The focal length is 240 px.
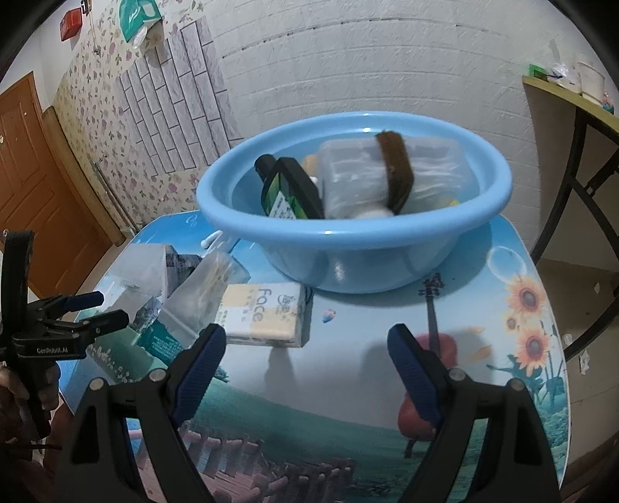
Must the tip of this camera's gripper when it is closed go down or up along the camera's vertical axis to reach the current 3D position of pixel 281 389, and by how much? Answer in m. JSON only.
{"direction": "down", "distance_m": 0.047}

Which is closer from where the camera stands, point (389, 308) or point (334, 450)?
point (334, 450)

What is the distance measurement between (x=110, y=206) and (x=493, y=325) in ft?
7.07

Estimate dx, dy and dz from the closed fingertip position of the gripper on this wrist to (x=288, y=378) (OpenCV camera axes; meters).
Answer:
(-0.014, 0.042, 0.015)

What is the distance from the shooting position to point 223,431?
0.395ft

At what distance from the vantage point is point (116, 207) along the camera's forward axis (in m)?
1.01

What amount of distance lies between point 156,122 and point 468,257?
1.13 metres

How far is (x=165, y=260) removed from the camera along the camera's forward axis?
0.643ft

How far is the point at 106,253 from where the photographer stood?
1579 mm

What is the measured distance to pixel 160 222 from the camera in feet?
1.21

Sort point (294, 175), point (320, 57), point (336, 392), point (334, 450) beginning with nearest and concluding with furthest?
1. point (334, 450)
2. point (336, 392)
3. point (294, 175)
4. point (320, 57)

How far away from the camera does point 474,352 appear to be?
4.91 inches

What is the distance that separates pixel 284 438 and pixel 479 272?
0.20 meters

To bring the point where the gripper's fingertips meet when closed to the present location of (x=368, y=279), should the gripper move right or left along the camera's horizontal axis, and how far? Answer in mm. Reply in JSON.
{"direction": "right", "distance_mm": 38}

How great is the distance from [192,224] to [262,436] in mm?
304

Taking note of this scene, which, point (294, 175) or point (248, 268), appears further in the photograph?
point (248, 268)

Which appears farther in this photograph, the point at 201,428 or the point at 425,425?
the point at 201,428

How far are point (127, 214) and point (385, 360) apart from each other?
1501 mm

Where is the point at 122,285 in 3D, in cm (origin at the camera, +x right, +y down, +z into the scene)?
(-25.3, 3.4, 25.3)

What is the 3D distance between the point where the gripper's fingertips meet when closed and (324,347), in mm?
38

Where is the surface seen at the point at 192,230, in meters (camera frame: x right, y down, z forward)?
(-0.167, -0.045, 0.315)

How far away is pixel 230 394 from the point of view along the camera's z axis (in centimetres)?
14.1

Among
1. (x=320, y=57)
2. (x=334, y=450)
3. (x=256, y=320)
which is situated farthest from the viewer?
(x=320, y=57)

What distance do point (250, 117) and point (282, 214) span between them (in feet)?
2.12

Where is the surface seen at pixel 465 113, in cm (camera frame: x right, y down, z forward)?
(42.6, -39.5, 43.7)

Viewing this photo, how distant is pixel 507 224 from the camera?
198mm

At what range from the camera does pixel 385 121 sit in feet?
0.79
